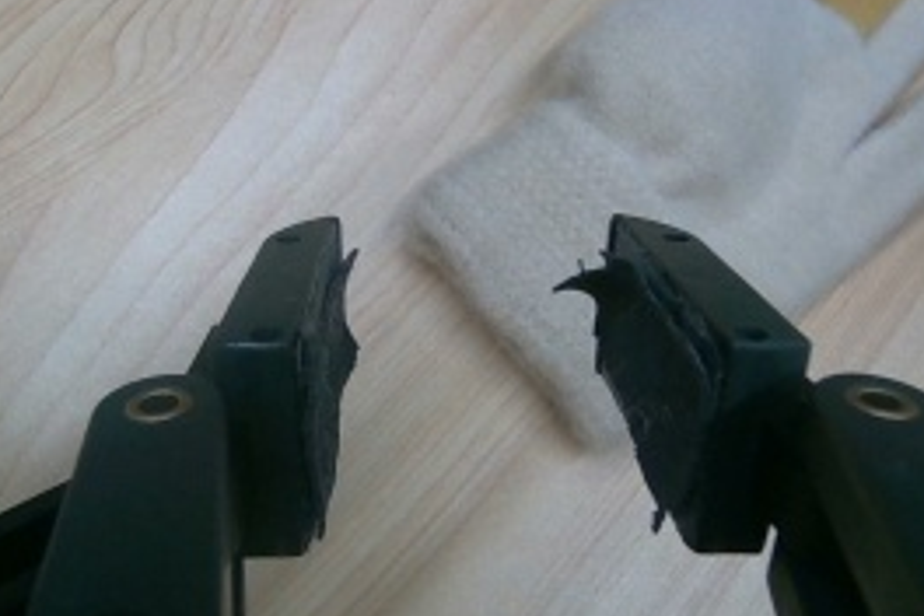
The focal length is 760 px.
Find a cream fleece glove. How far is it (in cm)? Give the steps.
Position in the image: (719, 127)
Edges: (611, 3), (842, 275)
Size in the image = √((842 - 611)² + (275 - 3)²) = 357 px
True size ≈ 8.8 cm
Depth = focal length × true size / size in the image = 760 × 8.8 / 357 = 18.7 cm
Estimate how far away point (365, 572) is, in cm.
15.7
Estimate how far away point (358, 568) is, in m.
0.16
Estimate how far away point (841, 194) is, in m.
0.19
